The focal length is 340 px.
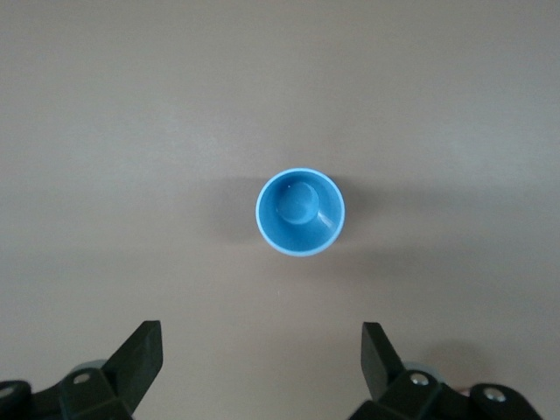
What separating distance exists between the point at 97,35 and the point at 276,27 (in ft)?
0.686

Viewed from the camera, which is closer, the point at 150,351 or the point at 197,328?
the point at 150,351

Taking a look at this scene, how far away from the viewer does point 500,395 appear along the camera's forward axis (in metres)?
0.093

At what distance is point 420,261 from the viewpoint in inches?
16.58

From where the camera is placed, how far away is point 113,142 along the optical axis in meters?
0.408

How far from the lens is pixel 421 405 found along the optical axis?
0.301 ft

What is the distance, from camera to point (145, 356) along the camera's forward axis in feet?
0.438

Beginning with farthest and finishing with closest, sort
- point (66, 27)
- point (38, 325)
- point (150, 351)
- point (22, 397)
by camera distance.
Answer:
point (38, 325), point (66, 27), point (150, 351), point (22, 397)

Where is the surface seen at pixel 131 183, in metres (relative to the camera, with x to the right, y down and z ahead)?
(-0.185, -0.037, 0.414)

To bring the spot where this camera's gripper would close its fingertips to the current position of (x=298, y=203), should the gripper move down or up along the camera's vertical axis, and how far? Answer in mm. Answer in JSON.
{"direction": "up", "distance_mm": 75}

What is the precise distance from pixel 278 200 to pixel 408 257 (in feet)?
0.577

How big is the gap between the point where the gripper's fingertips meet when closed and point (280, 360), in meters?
0.304

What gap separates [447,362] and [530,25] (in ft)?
1.371

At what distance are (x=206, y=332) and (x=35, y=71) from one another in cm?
37.8

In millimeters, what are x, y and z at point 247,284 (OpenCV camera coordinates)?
(-45, 89, 427)

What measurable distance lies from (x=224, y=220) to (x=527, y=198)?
371 mm

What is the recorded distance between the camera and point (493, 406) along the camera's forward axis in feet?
0.296

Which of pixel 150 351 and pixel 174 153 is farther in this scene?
pixel 174 153

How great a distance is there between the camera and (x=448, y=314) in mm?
429

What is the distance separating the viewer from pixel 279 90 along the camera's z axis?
1.307 ft

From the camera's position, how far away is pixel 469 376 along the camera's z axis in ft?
1.440

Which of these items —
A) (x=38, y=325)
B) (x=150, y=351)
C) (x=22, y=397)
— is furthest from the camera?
(x=38, y=325)

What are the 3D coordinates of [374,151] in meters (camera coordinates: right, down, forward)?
(0.110, -0.074, 0.406)

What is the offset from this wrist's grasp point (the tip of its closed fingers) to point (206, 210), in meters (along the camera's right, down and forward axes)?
(-0.084, -0.066, 0.252)

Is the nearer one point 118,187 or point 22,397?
point 22,397

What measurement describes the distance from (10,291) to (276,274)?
34.4 cm

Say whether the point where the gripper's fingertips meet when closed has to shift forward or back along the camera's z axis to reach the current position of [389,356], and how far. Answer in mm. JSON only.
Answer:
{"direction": "back", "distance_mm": 45}
